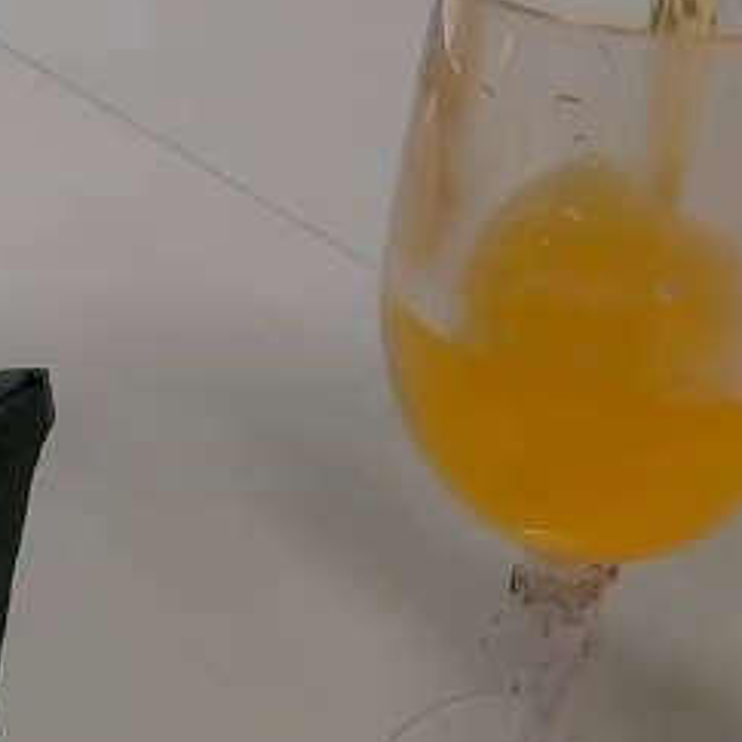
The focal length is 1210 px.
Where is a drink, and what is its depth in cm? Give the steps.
Location: (593, 415)
Edges: (453, 485), (741, 266)
Apparent size = sqrt((741 - 453)**2 + (485 - 266)**2) = 362 px
Actual size ~ 5.2 cm
Depth = focal length * actual size / apparent size = 1210 * 5.2 / 362 = 17.4 cm
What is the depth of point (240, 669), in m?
0.281
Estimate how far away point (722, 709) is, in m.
0.277
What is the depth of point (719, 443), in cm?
16.3
